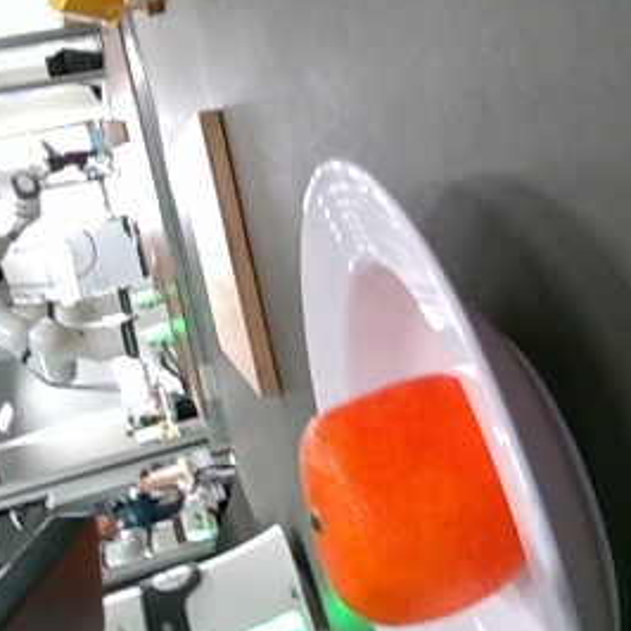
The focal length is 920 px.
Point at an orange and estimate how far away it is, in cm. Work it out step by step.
Pixel: (413, 527)
Edges: (365, 397), (443, 616)
Apparent span = sqrt((443 - 365)^2 + (616 - 397)^2) = 232 px
Real span ≈ 6.2 cm
Distance from the camera = focal length * real span / apparent span = 920 * 6.2 / 232 = 24.6 cm
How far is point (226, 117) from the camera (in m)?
0.697
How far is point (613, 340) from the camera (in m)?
0.204
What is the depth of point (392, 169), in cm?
33.1
